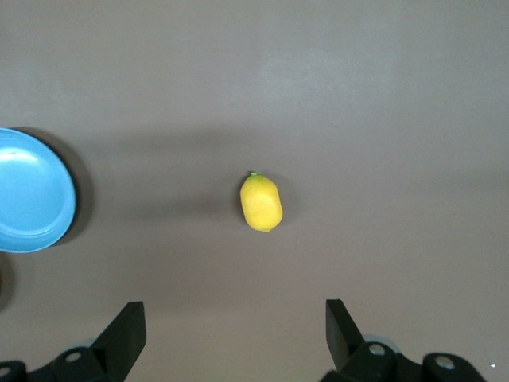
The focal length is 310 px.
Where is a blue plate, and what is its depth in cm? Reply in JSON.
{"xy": [37, 194], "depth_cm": 48.5}
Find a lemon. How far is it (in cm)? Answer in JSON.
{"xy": [260, 202], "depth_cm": 44.6}
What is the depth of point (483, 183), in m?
0.50
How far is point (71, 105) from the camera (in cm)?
45.6
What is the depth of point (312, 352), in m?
0.58
